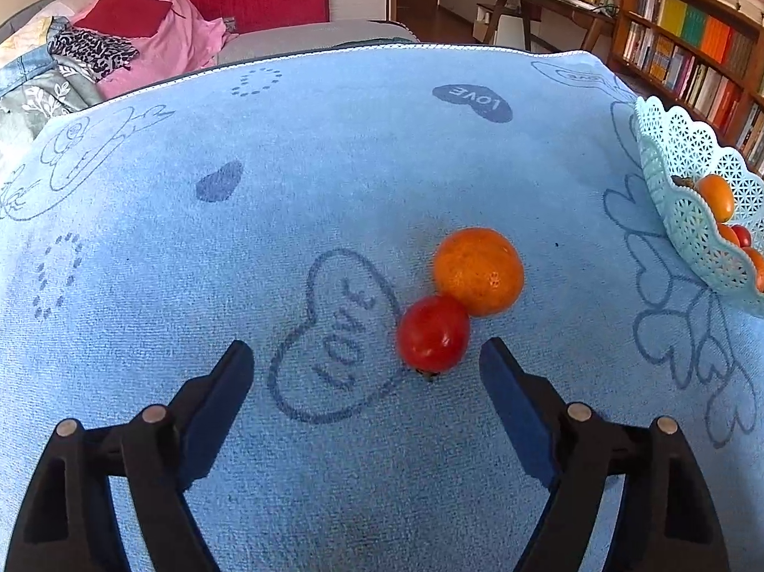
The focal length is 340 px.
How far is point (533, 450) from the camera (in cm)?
6.5
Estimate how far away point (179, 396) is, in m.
0.073
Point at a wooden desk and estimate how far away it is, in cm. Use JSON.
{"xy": [547, 4], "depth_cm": 126.9}
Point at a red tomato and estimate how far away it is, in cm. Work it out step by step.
Location: (433, 333)
Edge pixels: (397, 326), (468, 340)
Size in pixels = √((468 - 397)² + (340 - 326)²) = 72 px
True size ≈ 2.7 cm
Distance from the camera = focal length · true size / size in pixels = 340 · 2.7 / 72 = 12.8 cm
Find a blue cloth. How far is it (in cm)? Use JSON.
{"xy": [314, 151], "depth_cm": 21.3}
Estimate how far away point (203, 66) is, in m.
1.277
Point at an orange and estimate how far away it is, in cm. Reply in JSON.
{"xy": [479, 271], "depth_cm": 12.4}
